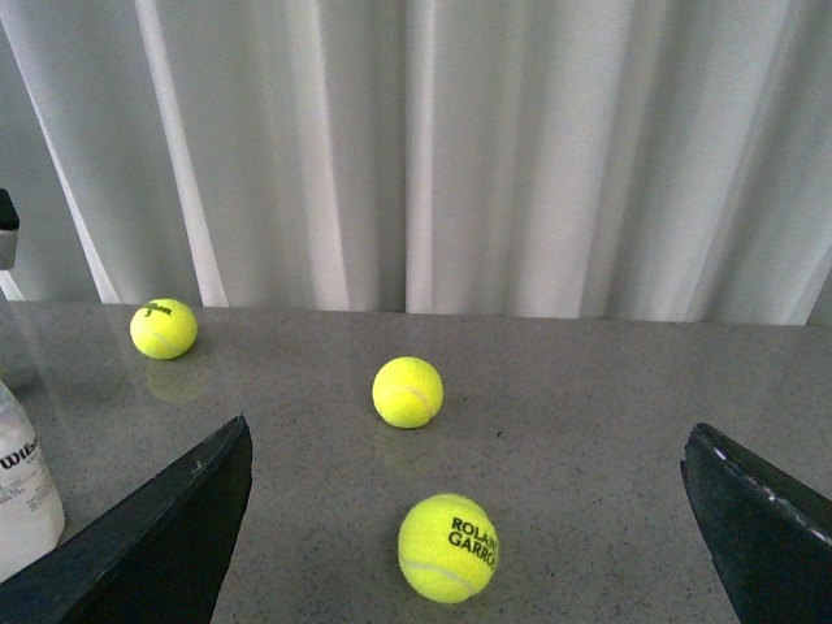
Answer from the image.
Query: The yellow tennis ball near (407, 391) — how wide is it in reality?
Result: 6.4 cm.
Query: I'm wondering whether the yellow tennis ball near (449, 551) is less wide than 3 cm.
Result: No.
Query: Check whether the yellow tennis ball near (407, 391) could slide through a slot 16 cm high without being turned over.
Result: Yes.
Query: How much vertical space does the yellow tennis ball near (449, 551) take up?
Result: 6.3 cm.
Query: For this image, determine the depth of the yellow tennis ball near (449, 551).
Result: 32.8 cm.
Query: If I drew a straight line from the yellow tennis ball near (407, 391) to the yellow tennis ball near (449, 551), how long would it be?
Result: 16.7 cm.
